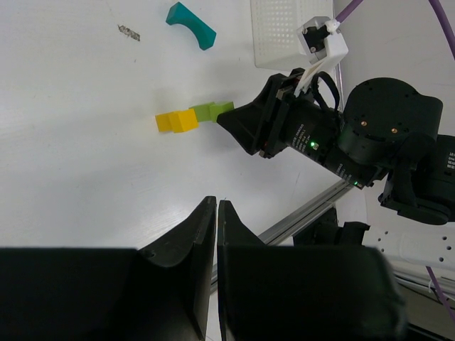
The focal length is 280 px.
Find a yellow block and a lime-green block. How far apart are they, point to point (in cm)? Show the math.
Yellow block: pixel (183, 121), depth ≈ 35.1 cm
Lime-green block: pixel (222, 106), depth ≈ 38.5 cm
Offset across the image ≈ 5.4 cm
Depth offset = 38.5 - 35.1 = 3.4 cm
Total distance = √(offset across the image² + depth offset²) = √(5.4² + 3.4²) = 6.4 cm
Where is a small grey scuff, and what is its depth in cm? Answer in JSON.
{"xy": [122, 28], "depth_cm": 36.6}
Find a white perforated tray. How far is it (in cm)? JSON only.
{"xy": [275, 18], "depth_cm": 48.4}
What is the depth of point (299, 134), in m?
0.306
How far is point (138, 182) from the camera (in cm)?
39.2
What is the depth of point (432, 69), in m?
0.657
